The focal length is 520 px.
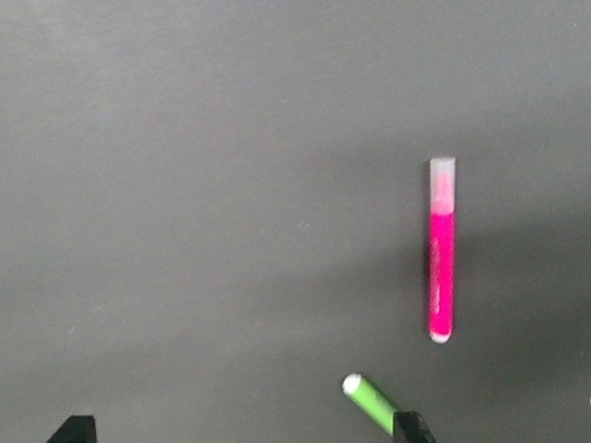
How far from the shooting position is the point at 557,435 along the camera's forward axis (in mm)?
409

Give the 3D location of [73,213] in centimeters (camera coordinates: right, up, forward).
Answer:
(-15.3, 0.5, 35.0)

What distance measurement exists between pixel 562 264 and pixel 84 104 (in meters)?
0.342

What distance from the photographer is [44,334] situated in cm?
37.6

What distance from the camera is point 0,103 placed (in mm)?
328

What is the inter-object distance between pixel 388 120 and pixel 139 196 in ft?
0.564

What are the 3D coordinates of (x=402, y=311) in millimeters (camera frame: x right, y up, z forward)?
(78, -66, 376)

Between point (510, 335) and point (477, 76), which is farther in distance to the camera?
point (510, 335)

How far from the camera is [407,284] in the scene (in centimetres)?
36.9

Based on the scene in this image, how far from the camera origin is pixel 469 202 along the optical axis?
353 millimetres

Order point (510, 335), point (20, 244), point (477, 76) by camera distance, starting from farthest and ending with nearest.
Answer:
point (510, 335), point (20, 244), point (477, 76)

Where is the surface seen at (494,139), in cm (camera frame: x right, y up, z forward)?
(12.9, 5.3, 34.1)

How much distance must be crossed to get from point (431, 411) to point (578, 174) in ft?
0.671

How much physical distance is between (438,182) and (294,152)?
96 millimetres

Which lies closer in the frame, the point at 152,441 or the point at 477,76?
the point at 477,76

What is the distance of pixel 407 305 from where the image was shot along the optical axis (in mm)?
374

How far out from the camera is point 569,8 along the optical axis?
1.048 feet

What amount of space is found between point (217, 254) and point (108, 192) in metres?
0.085

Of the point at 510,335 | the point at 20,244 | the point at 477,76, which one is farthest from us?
the point at 510,335

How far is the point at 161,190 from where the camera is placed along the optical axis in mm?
347

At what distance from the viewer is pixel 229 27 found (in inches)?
12.55

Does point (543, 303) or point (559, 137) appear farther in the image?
point (543, 303)

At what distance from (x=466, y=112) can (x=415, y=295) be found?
0.130 metres
